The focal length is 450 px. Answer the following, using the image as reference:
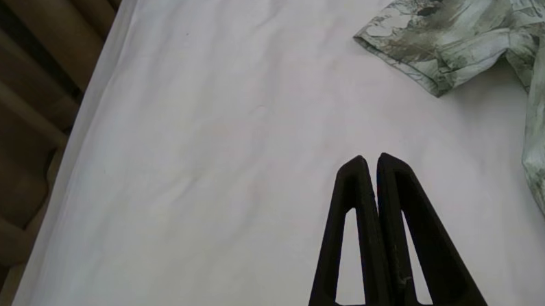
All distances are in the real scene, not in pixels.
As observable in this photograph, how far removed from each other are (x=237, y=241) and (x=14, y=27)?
51.34 inches

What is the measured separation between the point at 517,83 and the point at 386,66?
117mm

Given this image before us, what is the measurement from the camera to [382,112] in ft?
1.240

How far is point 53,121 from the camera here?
58.37 inches

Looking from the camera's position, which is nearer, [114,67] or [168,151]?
[168,151]

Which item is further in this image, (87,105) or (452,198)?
(87,105)

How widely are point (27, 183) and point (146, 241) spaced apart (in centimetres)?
114.0

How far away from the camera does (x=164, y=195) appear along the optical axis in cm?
40.0

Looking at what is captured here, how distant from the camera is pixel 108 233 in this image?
1.292 ft

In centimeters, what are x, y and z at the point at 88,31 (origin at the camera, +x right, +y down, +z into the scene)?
(-56.9, -37.8, 151.0)

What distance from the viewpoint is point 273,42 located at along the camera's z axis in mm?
484

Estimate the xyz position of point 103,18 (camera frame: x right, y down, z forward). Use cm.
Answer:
(-59.1, -47.0, 170.2)

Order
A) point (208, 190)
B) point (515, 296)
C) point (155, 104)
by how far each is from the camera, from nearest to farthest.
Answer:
point (515, 296) → point (208, 190) → point (155, 104)

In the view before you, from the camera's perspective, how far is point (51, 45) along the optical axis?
1480 mm

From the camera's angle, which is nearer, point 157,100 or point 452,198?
point 452,198

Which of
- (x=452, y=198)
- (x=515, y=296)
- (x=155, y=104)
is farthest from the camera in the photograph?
(x=155, y=104)

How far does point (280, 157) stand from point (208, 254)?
10.0 centimetres

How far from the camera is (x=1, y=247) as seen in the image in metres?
1.236

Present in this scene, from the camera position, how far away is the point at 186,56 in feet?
1.678

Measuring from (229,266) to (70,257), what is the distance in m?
0.148

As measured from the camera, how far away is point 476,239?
0.282 m

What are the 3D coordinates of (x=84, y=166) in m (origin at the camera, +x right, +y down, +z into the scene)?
(-0.180, 0.015, 0.457)

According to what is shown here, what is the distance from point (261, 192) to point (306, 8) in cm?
24.2
